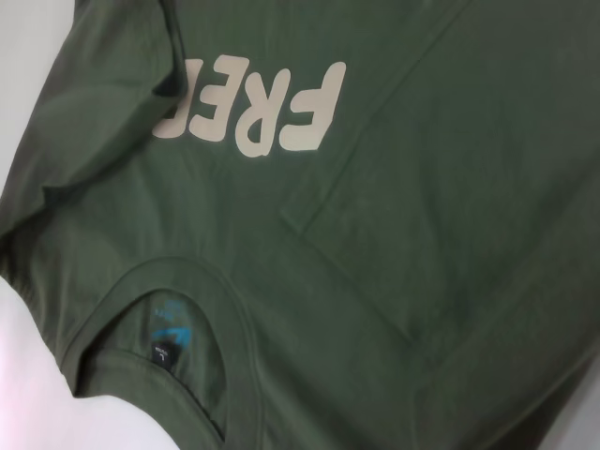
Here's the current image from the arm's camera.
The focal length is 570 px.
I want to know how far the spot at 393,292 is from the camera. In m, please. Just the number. 0.243
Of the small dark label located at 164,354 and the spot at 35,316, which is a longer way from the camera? spot at 35,316
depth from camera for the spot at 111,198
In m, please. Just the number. 0.404
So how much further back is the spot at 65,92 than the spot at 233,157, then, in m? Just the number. 0.131
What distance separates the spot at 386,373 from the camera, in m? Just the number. 0.237
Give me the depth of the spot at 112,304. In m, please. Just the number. 0.375
